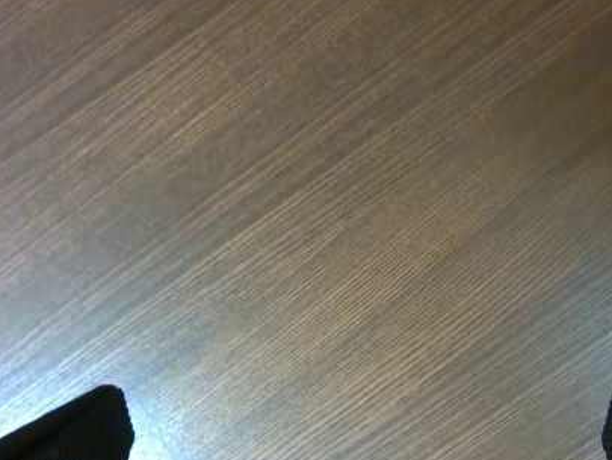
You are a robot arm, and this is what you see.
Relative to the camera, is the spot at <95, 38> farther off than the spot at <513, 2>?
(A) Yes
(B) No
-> (A) Yes
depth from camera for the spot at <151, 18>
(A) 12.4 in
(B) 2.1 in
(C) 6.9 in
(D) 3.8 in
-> (A) 12.4 in
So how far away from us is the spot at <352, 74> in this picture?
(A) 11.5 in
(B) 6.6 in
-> (A) 11.5 in
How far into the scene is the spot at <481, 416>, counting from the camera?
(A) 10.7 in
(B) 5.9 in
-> (A) 10.7 in
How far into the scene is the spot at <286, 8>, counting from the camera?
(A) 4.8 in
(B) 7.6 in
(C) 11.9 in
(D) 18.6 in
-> (C) 11.9 in
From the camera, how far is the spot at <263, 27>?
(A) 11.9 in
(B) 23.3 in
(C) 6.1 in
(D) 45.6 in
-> (A) 11.9 in
